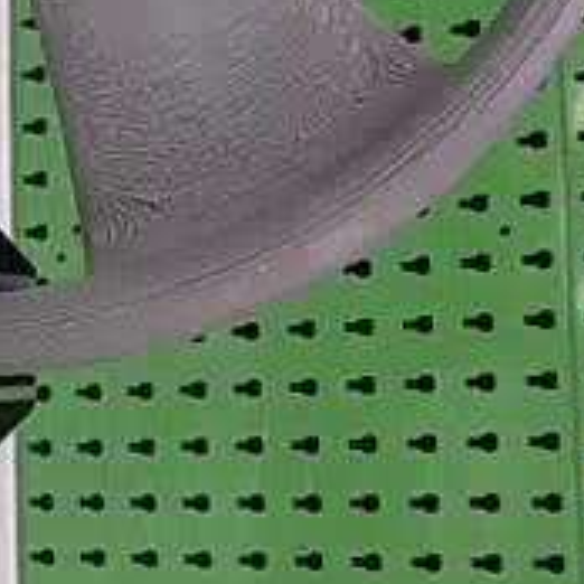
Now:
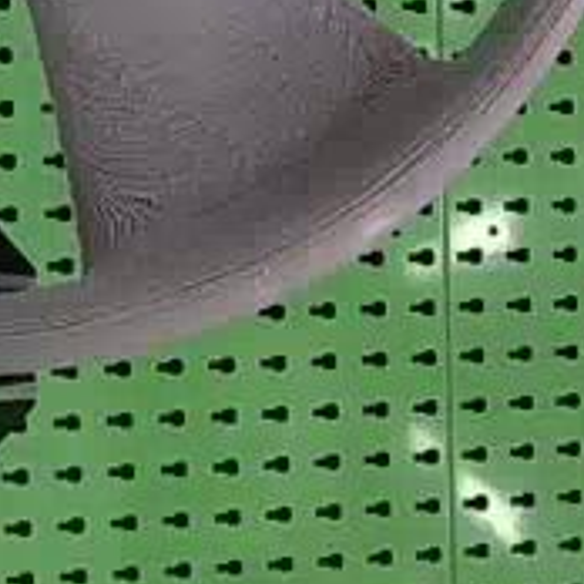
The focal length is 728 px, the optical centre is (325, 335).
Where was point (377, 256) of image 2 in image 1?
[484, 260]
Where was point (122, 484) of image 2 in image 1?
[197, 517]
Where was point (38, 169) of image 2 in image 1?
hidden
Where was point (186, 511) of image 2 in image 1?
[263, 551]
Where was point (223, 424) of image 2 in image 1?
[304, 454]
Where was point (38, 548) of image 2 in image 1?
[112, 580]
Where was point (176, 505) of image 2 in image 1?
[253, 543]
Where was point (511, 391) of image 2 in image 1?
out of view
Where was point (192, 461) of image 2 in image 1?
[271, 494]
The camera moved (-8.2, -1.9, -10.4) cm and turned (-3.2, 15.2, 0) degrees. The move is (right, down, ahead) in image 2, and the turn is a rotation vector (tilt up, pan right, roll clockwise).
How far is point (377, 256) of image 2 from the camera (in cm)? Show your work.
In image 1: (484, 260)
Lens distortion: small
Without the rotation = (484, 260) rotated by (3.2, -15.2, 0) degrees = (289, 221)
Disparity in x = 289 - 377 = -88 px
Pixels from centre = 289 - 325 = -36 px
Depth = (focal length * move right - pixels from centre * move ahead) / disparity = (728 * (-8.2) - (-36) * (-10.4)) / (-88) = (-5969.6 - 374.4) / (-88) = -6344 / (-88) = 72.1 cm
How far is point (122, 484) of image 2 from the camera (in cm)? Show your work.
In image 1: (197, 517)
Lens distortion: small
Without the rotation = (197, 517) rotated by (3.2, -15.2, 0) degrees = (-14, 488)
Disparity in x = -14 - 122 = -136 px
Pixels from centre = -14 - 325 = -339 px
Depth = (focal length * move right - pixels from centre * move ahead) / disparity = (728 * (-8.2) - (-339) * (-10.4)) / (-136) = (-5969.6 - 3525.6) / (-136) = -9495.2 / (-136) = 69.8 cm
